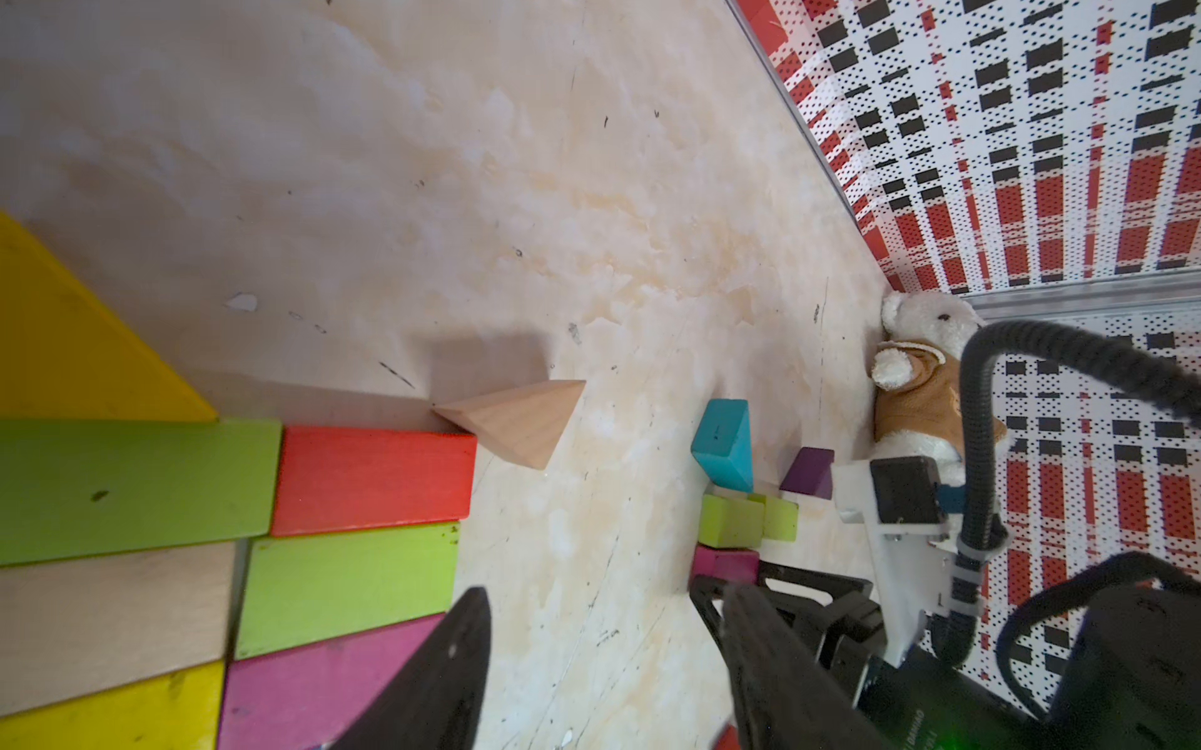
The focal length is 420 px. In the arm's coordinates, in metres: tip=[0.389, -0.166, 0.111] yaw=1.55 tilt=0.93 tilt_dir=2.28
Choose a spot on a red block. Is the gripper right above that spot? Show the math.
Red block: pixel (373, 481)
Where the gripper would land: (449, 536)
Offset right in the picture: about -0.025 m
Offset up in the picture: about 0.020 m
Picture right, in the arm's axes = (cos(yaw), sin(yaw)) = (cos(1.55), sin(1.55)) = (0.021, 1.000)
Picture up, in the arm's axes = (-sin(yaw), cos(yaw)) = (-1.000, 0.021)
Move = offset right * picture right + offset up * picture up = -0.025 * (0.021, 1.000) + 0.020 * (-1.000, 0.021) = (-0.021, -0.025) m
Goal = tip + move = (0.389, -0.166) + (-0.021, -0.025) = (0.368, -0.191) m
Length of the move = sqrt((-0.021)^2 + (-0.025)^2) = 0.033 m
Lined up (within 0.02 m)? 0.033 >= 0.02, so no
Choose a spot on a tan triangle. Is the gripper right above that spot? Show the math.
Tan triangle: pixel (520, 422)
Where the gripper would land: (449, 536)
Offset right in the picture: about 0.019 m
Offset up in the picture: about 0.038 m
Picture right, in the arm's axes = (cos(yaw), sin(yaw)) = (cos(1.55), sin(1.55)) = (0.021, 1.000)
Picture up, in the arm's axes = (-sin(yaw), cos(yaw)) = (-1.000, 0.021)
Move = offset right * picture right + offset up * picture up = 0.019 * (0.021, 1.000) + 0.038 * (-1.000, 0.021) = (-0.038, 0.020) m
Goal = tip + move = (0.389, -0.166) + (-0.038, 0.020) = (0.351, -0.146) m
Length of the move = sqrt((-0.038)^2 + 0.020^2) = 0.043 m
Lined up (within 0.02 m)? 0.043 >= 0.02, so no
